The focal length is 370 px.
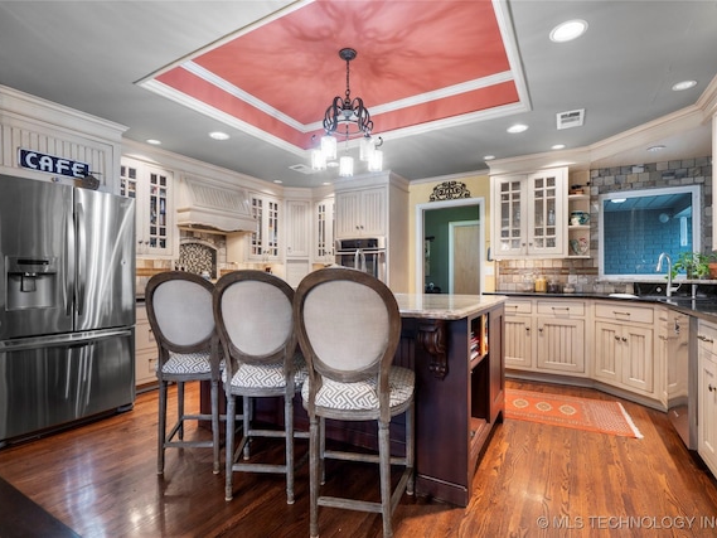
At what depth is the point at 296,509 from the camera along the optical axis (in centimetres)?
179

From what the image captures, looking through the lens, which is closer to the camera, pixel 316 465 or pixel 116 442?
pixel 316 465

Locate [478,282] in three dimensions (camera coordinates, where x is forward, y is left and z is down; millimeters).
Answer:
(6856, -2228, 258)

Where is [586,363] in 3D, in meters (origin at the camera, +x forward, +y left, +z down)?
(3.68, -2.28, 0.95)

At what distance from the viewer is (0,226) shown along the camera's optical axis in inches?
98.2

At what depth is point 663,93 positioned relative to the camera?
2707mm

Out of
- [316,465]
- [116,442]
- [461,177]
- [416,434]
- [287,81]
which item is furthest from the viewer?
[461,177]

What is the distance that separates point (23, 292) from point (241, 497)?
82.8 inches

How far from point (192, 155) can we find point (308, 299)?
3.41 metres

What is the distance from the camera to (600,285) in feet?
13.5

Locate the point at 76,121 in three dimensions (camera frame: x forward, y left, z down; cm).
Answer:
(313, 235, -123)

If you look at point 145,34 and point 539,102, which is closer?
point 145,34

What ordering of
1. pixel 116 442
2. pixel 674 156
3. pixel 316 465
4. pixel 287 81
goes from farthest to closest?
pixel 674 156
pixel 287 81
pixel 116 442
pixel 316 465

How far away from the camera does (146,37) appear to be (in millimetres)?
2153

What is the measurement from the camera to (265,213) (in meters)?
5.39

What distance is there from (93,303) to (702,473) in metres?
4.22

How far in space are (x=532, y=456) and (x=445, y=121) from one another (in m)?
2.69

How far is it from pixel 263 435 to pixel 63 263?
203 centimetres

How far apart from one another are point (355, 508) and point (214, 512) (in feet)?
2.36

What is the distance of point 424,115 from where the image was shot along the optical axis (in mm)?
3401

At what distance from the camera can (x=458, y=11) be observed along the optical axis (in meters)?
2.18

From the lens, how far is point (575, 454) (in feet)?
7.64

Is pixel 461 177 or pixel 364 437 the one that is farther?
pixel 461 177
